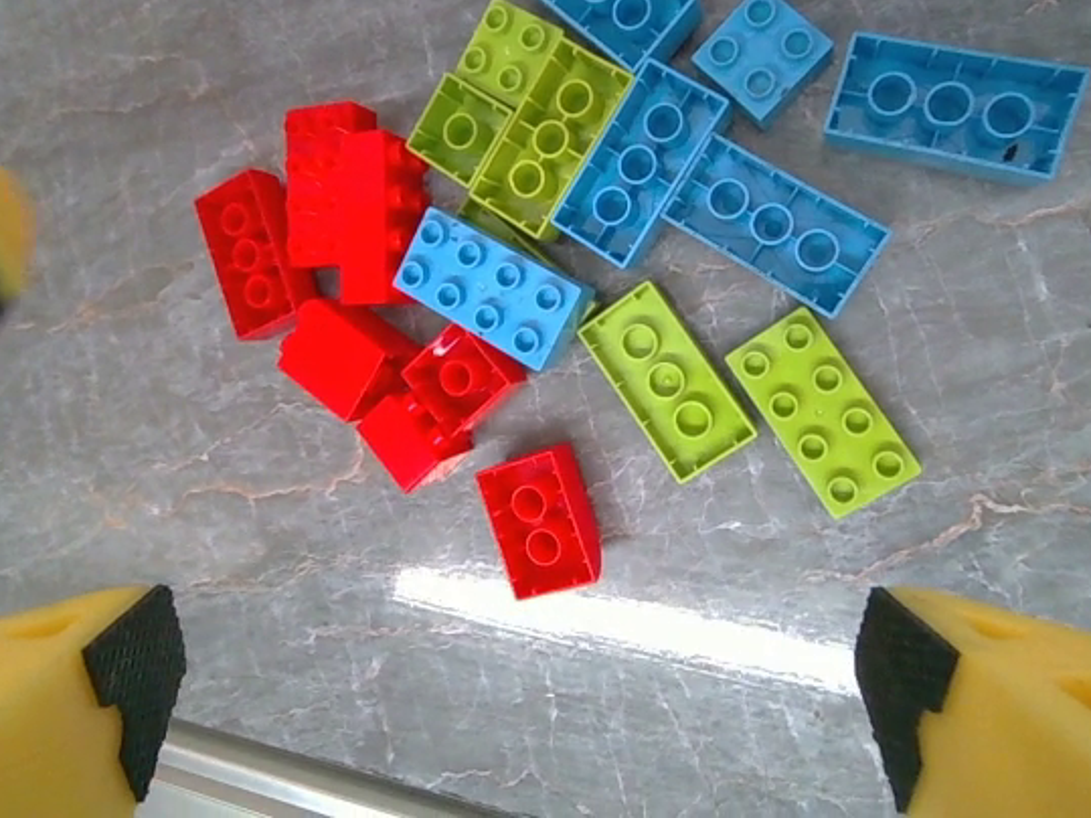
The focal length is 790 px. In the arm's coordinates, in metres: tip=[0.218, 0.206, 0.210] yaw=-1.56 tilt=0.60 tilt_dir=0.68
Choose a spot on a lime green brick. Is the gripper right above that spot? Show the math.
Lime green brick: at (814, 401)
Where the gripper would land: (731, 431)
Offset right in the image ≈ 0.026 m
Offset up in the image ≈ 0.011 m
Image right, in the arm's axes = (cos(yaw), sin(yaw)) = (cos(-1.56), sin(-1.56)) = (0.011, -1.000)
Image up, in the arm's axes = (-sin(yaw), cos(yaw)) = (1.000, 0.011)
Move = offset right × image right + offset up × image up = 0.026 × (0.011, -1.000) + 0.011 × (1.000, 0.011) = (0.011, -0.026) m
Goal = tip + move = (0.218, 0.206) + (0.011, -0.026) = (0.229, 0.180) m
Distance to move = √(0.011² + (-0.026)²) = 0.028 m
Lined up (within 0.02 m)? 0.028 ≥ 0.02, so no
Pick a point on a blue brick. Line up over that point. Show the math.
Blue brick: at (944, 108)
Where the gripper would land: (731, 431)
Offset right in the image ≈ 0.063 m
Offset up in the image ≈ 0.100 m
Image right, in the arm's axes = (cos(yaw), sin(yaw)) = (cos(-1.56), sin(-1.56)) = (0.011, -1.000)
Image up, in the arm's axes = (-sin(yaw), cos(yaw)) = (1.000, 0.011)
Move = offset right × image right + offset up × image up = 0.063 × (0.011, -1.000) + 0.100 × (1.000, 0.011) = (0.101, -0.062) m
Goal = tip + move = (0.218, 0.206) + (0.101, -0.062) = (0.319, 0.144) m
Distance to move = √(0.101² + (-0.062)²) = 0.119 m
Lined up to begin with (within 0.02 m)? 0.119 ≥ 0.02, so no
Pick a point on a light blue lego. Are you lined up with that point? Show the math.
Light blue lego: at (741, 205)
Where the gripper would land: (731, 431)
Offset right in the image ≈ 0.004 m
Offset up in the image ≈ 0.075 m
Image right, in the arm's axes = (cos(yaw), sin(yaw)) = (cos(-1.56), sin(-1.56)) = (0.011, -1.000)
Image up, in the arm's axes = (-sin(yaw), cos(yaw)) = (1.000, 0.011)
Move = offset right × image right + offset up × image up = 0.004 × (0.011, -1.000) + 0.075 × (1.000, 0.011) = (0.075, -0.003) m
Goal = tip + move = (0.218, 0.206) + (0.075, -0.003) = (0.293, 0.203) m
Distance to move = √(0.075² + (-0.003)²) = 0.075 m
Lined up (within 0.02 m)? 0.075 ≥ 0.02, so no
